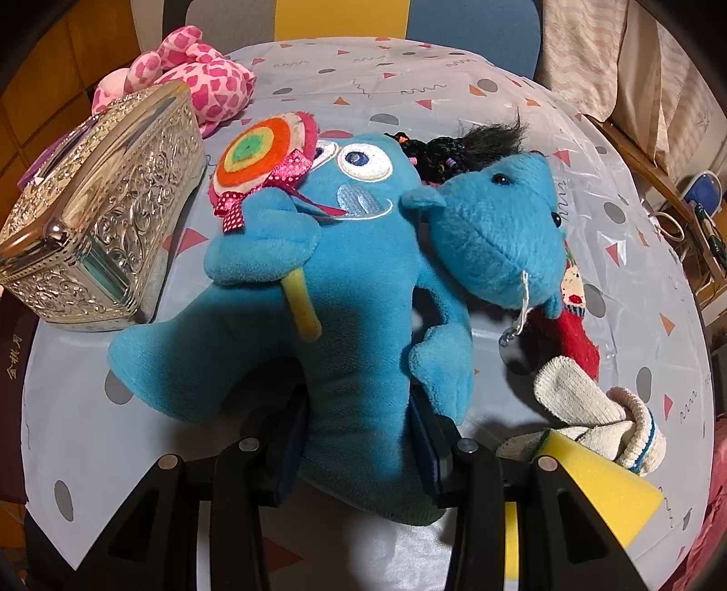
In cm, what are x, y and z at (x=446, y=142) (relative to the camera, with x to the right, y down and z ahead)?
(6.8, -13.4, 17.6)

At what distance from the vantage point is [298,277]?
0.094 metres

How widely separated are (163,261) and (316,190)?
4.57 inches

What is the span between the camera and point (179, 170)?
0.143m

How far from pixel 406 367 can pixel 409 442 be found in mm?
27

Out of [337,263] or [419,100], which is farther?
[419,100]

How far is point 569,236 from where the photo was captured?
0.189m

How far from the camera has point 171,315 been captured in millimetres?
143

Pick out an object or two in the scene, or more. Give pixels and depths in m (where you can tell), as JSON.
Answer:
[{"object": "silver embossed box", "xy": [100, 218]}, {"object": "yellow sponge", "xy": [605, 491]}, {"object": "lollipop", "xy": [260, 154], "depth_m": 0.098}, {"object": "pink spotted plush", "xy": [200, 77]}]

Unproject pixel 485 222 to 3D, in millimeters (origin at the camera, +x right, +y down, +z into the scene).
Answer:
(49, -36, 94)

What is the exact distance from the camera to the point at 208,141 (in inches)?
8.64

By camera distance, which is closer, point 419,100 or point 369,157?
point 369,157

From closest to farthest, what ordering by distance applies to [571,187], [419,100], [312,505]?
[312,505] < [571,187] < [419,100]

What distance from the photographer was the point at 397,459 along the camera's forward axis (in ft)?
0.285

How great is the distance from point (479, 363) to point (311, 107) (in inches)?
12.50

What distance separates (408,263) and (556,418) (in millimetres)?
129

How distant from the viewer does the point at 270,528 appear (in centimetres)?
9.8

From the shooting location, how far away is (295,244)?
0.092 metres
